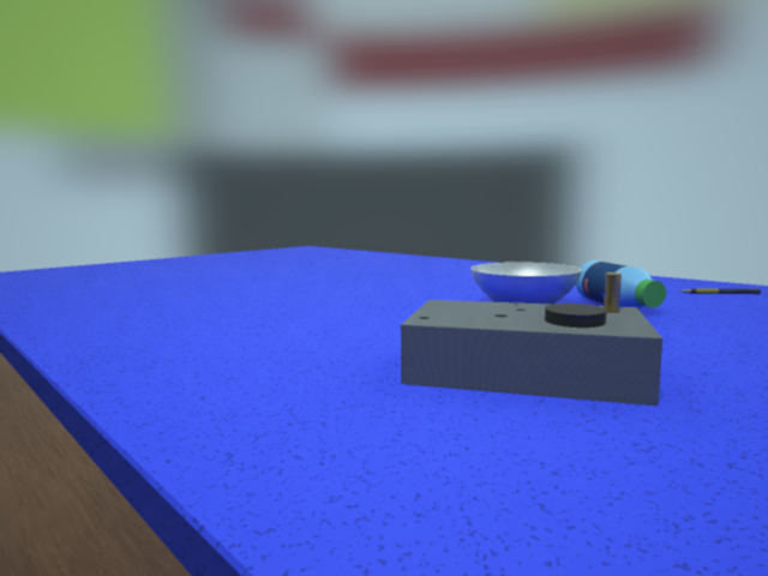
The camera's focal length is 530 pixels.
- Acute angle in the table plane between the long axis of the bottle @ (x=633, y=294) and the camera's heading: 13°
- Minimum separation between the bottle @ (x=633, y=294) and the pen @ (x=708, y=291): 106mm
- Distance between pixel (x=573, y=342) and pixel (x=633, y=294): 294mm
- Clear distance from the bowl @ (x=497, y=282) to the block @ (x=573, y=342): 137mm
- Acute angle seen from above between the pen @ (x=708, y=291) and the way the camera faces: 82°
